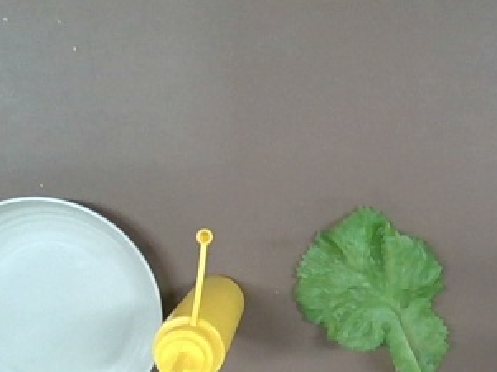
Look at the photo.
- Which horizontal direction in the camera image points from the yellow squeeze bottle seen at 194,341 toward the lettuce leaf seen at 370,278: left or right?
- Right
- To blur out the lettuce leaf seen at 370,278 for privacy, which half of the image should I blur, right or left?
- Right
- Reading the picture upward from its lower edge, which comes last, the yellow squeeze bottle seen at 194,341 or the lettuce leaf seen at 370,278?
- The lettuce leaf
